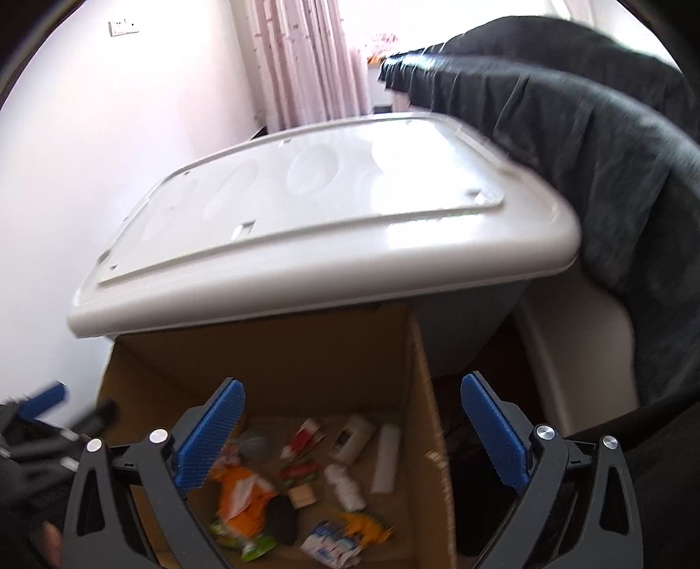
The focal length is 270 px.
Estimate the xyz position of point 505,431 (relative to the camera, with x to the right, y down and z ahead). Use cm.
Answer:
(4.8, 4.0, 6.9)

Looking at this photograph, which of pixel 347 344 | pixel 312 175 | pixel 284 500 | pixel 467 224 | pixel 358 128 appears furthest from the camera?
pixel 358 128

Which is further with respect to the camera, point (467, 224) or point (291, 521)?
point (291, 521)

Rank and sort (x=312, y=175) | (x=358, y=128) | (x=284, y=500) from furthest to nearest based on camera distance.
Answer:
(x=358, y=128) > (x=284, y=500) > (x=312, y=175)

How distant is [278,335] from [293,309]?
2.58 inches

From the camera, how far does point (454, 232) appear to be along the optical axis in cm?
19.0

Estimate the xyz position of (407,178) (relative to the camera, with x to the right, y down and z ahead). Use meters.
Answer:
(0.057, -0.133, 0.260)

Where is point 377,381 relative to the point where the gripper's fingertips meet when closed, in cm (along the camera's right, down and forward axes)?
(2.9, 5.9, 19.6)

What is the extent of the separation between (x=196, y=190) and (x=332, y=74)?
5.668 ft

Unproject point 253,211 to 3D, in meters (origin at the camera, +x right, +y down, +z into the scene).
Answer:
(-0.105, -0.098, 0.260)

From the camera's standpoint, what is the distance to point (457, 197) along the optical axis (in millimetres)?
225

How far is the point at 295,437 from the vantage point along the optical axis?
1.320 ft

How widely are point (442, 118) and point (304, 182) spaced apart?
336 mm

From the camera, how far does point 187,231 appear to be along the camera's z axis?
0.865 feet

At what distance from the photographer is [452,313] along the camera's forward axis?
270mm

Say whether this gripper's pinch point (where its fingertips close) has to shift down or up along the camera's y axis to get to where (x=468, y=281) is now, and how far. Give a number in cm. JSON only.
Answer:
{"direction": "up", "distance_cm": 5.2}

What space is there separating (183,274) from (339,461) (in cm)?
35.0

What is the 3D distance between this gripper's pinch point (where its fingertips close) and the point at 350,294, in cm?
6.6

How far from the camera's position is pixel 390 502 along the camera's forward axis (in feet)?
1.071

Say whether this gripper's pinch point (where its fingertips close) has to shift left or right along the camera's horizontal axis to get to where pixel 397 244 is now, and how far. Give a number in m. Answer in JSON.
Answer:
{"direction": "right", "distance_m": 0.030}

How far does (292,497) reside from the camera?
0.342 meters

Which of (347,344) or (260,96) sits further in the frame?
(260,96)

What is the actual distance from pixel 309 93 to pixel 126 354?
198.0 cm

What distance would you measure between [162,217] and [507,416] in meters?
0.446

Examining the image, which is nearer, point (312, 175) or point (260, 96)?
point (312, 175)

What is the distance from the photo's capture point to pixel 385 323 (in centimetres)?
23.1

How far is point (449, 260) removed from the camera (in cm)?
17.3
